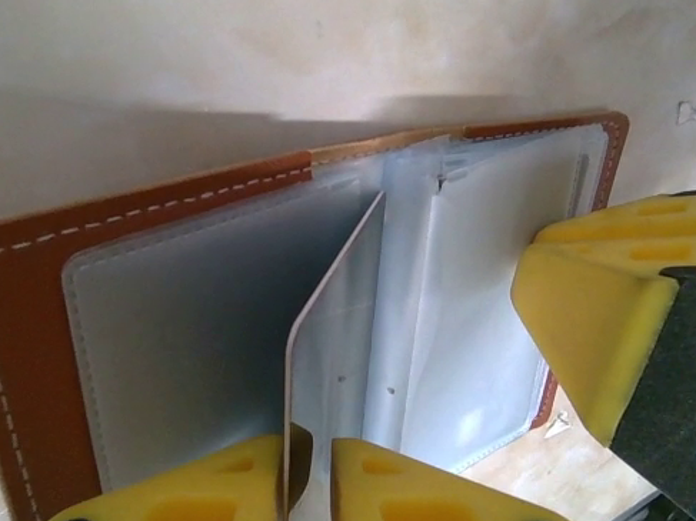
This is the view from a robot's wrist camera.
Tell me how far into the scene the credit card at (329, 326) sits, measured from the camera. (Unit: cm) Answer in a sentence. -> It's 11.7 cm away.
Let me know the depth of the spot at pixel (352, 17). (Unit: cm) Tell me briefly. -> Around 10.0 cm.
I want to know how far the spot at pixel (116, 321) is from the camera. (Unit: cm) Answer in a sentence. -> It's about 9.2 cm away.
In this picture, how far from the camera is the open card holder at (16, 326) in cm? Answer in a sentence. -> It's about 8.4 cm away.
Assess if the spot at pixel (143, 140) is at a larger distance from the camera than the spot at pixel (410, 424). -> no
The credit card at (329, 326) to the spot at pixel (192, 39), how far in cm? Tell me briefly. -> Straight line: 6.1 cm.
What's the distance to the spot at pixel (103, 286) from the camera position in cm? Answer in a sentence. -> Its depth is about 8.9 cm.
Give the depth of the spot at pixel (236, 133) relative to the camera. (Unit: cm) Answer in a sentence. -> The depth is 9.6 cm.
